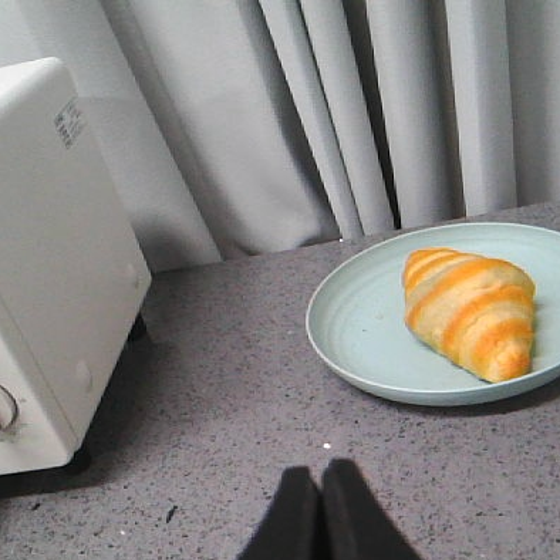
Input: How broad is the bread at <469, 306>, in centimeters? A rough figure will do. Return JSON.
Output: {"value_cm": 8}
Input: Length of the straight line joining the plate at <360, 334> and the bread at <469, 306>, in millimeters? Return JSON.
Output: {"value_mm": 94}
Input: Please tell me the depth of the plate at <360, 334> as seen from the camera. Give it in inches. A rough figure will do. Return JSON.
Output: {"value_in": 19}
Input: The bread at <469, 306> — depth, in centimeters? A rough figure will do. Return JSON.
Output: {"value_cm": 42}
